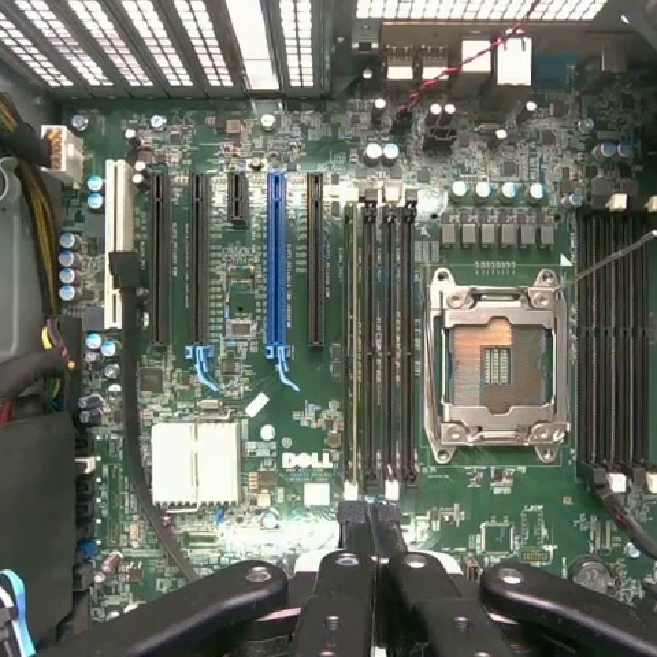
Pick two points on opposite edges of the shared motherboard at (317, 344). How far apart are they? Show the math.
True size ~ 30.4 cm
Edge pixels: (85, 353), (655, 332)
Size in the image = sqrt((655 - 85)**2 + (353 - 332)**2) = 570 px
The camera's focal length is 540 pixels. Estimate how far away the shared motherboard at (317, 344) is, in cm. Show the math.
Distance = focal length * true size / size in the image = 540 * 30.4 / 570 = 28.8 cm
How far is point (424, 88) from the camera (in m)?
0.285
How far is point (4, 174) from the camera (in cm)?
23.8
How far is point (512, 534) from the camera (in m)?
0.289
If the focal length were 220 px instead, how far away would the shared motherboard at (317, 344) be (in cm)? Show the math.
Distance = focal length * true size / size in the image = 220 * 30.4 / 570 = 11.7 cm
